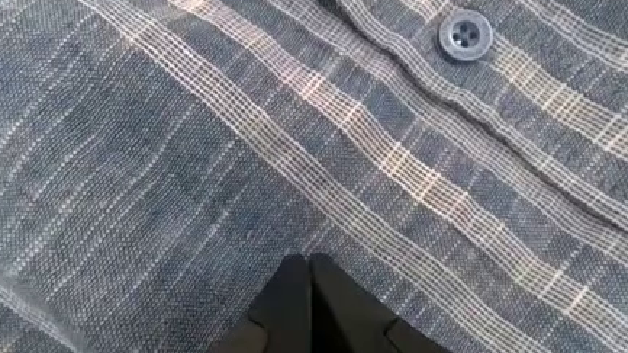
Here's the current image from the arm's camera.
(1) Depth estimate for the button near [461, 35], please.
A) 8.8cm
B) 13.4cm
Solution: B)
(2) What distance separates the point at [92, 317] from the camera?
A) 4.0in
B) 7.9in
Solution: A)
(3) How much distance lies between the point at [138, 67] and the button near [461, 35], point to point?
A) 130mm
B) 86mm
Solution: B)
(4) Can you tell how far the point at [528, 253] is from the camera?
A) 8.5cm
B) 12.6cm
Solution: B)
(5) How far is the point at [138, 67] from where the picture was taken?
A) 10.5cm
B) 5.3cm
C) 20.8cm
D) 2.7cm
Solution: A)
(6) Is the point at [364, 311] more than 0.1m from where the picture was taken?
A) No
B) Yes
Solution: A)
